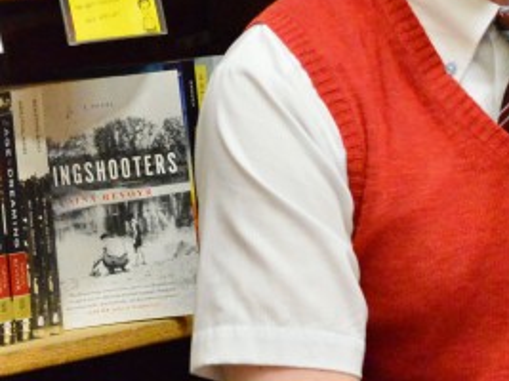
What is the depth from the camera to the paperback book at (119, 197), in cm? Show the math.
Edge pixels: (112, 78), (133, 322)
True size parallel to the image plane ≈ 20.1 cm
Apparent size = √((133 - 112)² + (322 - 78)²) = 245 px
Focal length ≈ 3900 px
Distance from the camera = focal length × true size / apparent size = 3900 × 20.1 / 245 = 320.0 cm
